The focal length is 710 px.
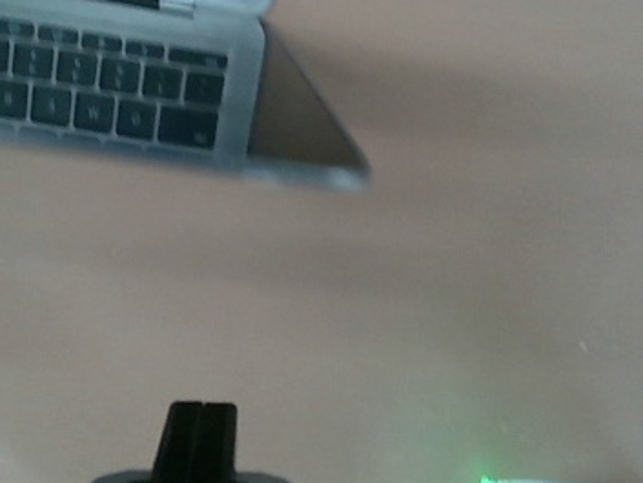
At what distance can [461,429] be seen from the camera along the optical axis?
0.479 meters

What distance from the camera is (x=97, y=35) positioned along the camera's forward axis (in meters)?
0.294

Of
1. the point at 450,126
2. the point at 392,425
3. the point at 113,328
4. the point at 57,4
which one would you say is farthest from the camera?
the point at 392,425

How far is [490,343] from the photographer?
44.3cm

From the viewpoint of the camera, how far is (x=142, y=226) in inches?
14.35

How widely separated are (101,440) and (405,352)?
0.197m

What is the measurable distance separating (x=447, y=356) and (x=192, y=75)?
243 mm

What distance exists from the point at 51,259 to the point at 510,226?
0.821ft

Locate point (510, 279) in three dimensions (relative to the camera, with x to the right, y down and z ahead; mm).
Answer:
(107, 21, 419)

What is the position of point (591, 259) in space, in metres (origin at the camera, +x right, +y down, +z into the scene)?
(0.152, 0.009, 0.419)

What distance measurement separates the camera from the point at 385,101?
0.348m

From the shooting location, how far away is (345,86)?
340 mm

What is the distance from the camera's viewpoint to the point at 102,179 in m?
0.347

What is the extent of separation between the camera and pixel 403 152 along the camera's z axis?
1.195 feet

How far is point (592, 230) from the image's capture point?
408 millimetres

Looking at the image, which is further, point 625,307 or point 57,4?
point 625,307

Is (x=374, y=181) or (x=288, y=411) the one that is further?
(x=288, y=411)

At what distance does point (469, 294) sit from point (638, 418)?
17.0cm

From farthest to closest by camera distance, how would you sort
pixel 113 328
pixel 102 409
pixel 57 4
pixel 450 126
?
pixel 102 409 > pixel 113 328 > pixel 450 126 > pixel 57 4

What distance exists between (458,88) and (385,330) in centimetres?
15.1

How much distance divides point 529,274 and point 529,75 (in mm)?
121

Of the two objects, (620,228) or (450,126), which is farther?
(620,228)

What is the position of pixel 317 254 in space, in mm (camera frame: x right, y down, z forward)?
(-3, 6, 389)
